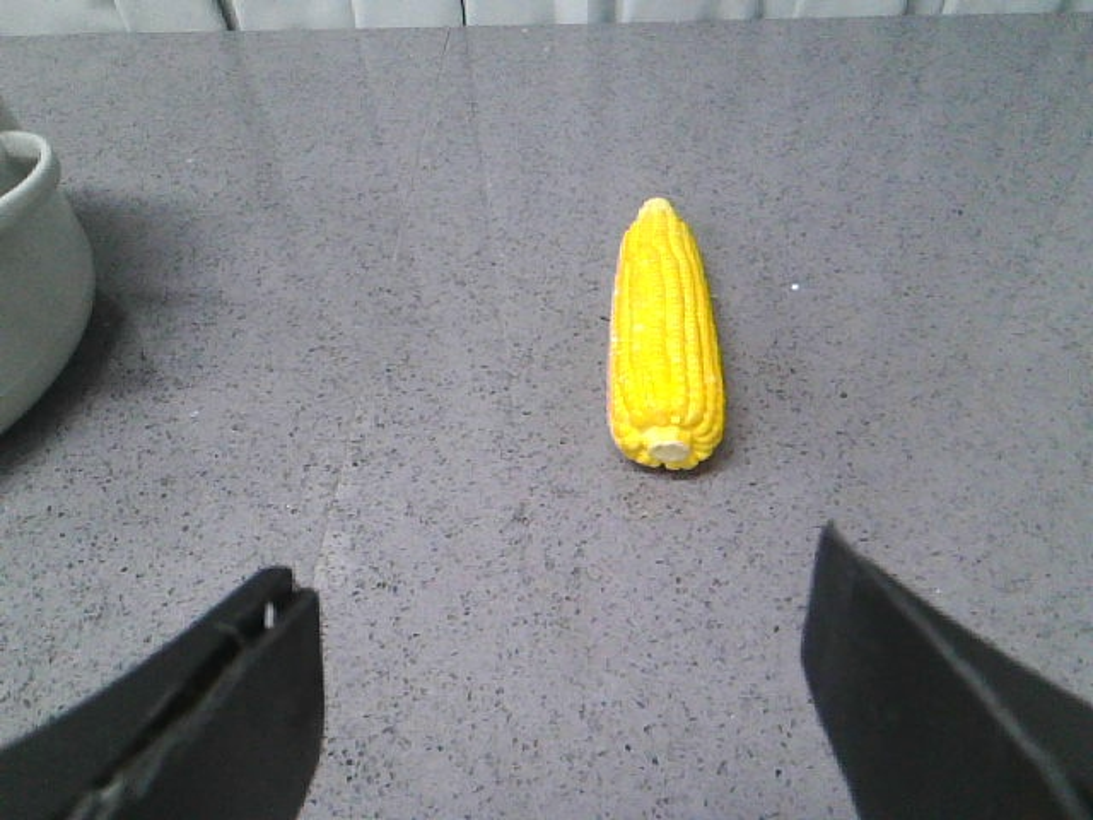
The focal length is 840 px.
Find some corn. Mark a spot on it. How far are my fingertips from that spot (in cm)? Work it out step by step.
Where the fingertips would meet: at (562, 620), depth ≈ 11.7 cm
Corn: at (666, 388), depth ≈ 35.7 cm
Forward = object depth - fingertip depth = 35.7 - 11.7 = 24.0 cm
Right of the fingertips ≈ 5.0 cm
Down from the fingertips ≈ -3.3 cm
Straight-line distance = √(forward² + right² + down²) = √(24.0² + 5.0² + (-3.3)²) = 24.7 cm
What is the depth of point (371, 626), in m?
0.333
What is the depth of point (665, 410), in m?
0.351
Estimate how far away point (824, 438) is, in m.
0.389
